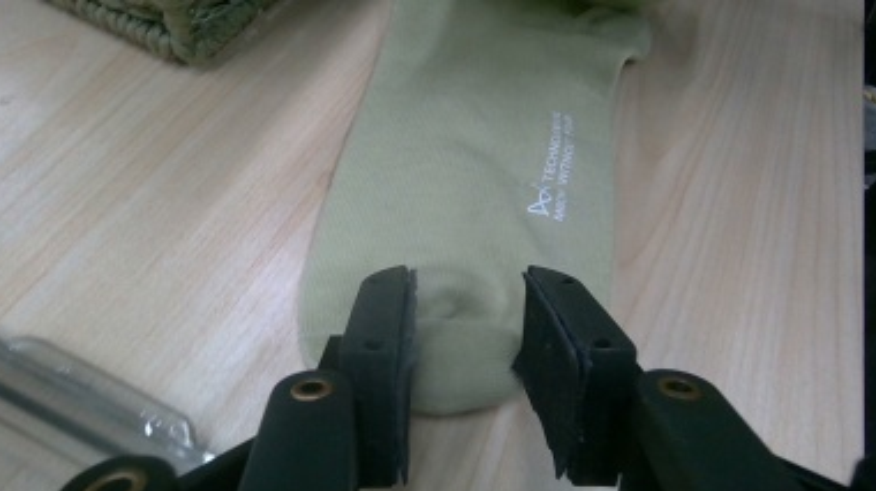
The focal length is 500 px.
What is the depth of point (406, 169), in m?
0.124
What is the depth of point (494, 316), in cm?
10.0
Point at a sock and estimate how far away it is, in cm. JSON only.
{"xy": [471, 190], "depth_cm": 12.1}
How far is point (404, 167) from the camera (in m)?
0.124
